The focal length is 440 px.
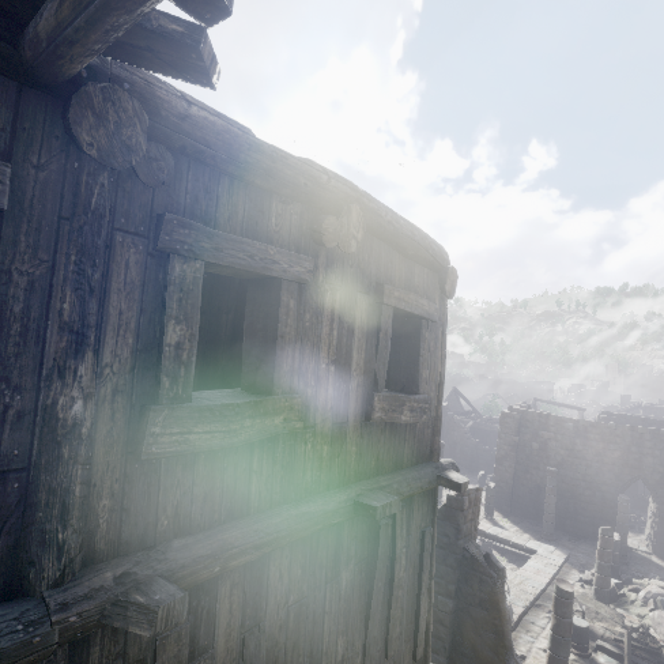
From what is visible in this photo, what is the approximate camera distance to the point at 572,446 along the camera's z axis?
26825 millimetres

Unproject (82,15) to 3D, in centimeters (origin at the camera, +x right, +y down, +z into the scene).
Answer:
(-90, -114, 159)

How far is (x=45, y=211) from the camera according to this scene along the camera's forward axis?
2195 mm

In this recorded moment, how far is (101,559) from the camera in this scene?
2404 mm

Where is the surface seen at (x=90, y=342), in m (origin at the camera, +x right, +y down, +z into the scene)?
(-1.28, 0.06, 2.32)

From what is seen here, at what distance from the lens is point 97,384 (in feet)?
7.81

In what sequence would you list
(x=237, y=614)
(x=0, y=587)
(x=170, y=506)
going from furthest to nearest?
(x=237, y=614) > (x=170, y=506) > (x=0, y=587)

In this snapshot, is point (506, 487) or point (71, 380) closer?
point (71, 380)

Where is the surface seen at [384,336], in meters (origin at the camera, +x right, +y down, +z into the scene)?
(0.55, 0.05, 4.54)

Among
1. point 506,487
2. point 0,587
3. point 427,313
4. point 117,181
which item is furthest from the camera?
point 506,487

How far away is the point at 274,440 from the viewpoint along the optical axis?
11.1ft

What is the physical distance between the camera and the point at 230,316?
5531 millimetres

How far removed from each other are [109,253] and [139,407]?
893mm

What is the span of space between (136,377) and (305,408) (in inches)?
59.1

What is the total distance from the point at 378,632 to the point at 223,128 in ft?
16.6

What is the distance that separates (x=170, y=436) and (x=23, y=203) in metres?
1.44

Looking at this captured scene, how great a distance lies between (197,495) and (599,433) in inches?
1149

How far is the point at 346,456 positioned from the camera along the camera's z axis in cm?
413

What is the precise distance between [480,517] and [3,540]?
95.2 feet

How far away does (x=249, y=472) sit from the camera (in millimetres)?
3208

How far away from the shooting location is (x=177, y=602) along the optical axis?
7.56ft

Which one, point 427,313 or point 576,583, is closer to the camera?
point 427,313
